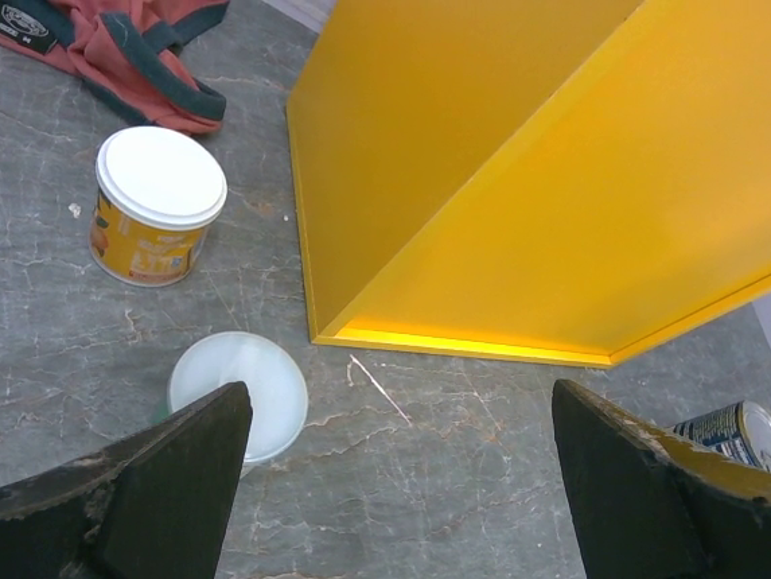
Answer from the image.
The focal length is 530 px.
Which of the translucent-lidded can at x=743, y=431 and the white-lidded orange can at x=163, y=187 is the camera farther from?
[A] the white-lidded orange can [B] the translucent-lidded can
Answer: B
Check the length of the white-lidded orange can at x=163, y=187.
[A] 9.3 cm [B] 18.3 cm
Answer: A
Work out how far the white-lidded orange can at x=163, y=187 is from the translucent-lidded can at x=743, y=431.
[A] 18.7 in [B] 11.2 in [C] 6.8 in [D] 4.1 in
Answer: A
